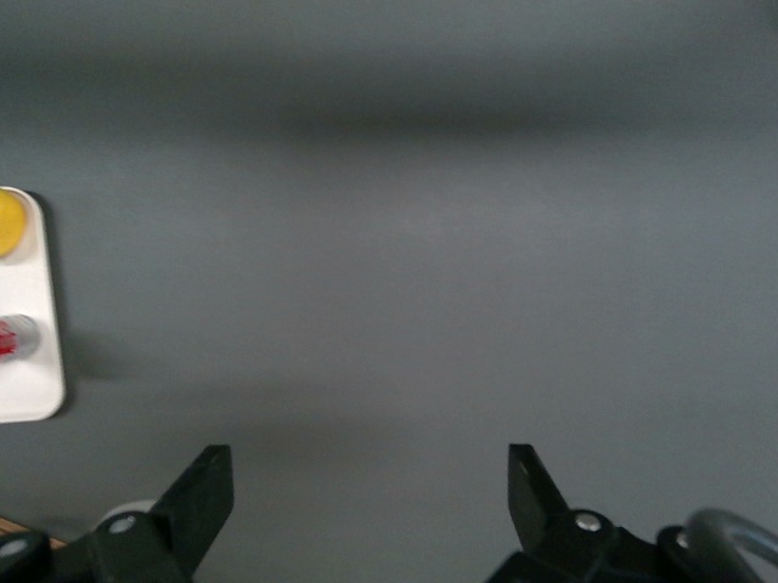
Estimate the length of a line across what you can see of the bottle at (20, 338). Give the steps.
True size: about 5.0 cm
Edges: (20, 315), (20, 358)
Apparent size = 358 - 315 = 43 px
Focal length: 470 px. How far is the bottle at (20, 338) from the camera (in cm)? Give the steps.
Depth = focal length * true size / apparent size = 470 * 5.0 / 43 = 54.7 cm
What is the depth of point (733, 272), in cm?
55.6
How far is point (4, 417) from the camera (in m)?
0.541
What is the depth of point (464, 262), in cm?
54.7
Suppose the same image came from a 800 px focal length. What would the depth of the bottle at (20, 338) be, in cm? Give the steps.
Depth = focal length * true size / apparent size = 800 * 5.0 / 43 = 93.0 cm
